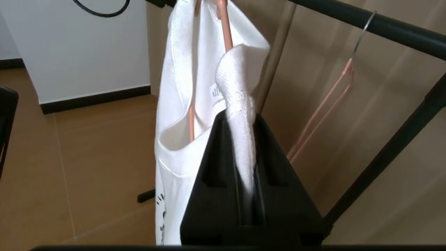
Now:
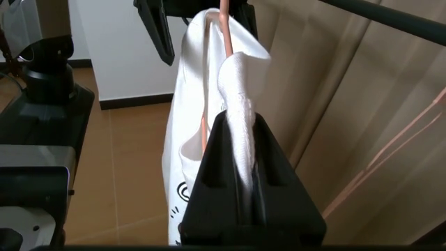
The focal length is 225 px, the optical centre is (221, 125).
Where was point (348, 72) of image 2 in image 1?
[284, 54]
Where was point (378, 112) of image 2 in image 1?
[312, 88]
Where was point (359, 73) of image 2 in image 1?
[294, 53]
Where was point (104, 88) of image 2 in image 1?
[43, 90]
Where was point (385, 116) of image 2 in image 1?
[318, 91]
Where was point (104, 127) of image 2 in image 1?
[49, 133]
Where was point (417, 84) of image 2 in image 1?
[340, 60]
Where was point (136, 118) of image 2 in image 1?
[85, 119]
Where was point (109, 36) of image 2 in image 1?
[40, 32]
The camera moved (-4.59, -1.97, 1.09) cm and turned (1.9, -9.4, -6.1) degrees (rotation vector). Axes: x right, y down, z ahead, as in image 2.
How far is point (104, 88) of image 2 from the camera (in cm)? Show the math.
In image 1: (43, 90)
Lens distortion: small
Corrected for the turn = (43, 90) rotated by (-1.9, 9.4, 6.1) degrees = (101, 86)
Parallax in x = 101 - 104 = -3 px, too small to triangulate
Depth ~ 180.7 cm
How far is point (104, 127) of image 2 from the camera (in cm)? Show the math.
In image 1: (49, 133)
Lens distortion: small
Corrected for the turn = (49, 133) rotated by (-1.9, 9.4, 6.1) degrees = (101, 125)
Parallax in x = 101 - 104 = -3 px, too small to triangulate
Depth ~ 168.3 cm
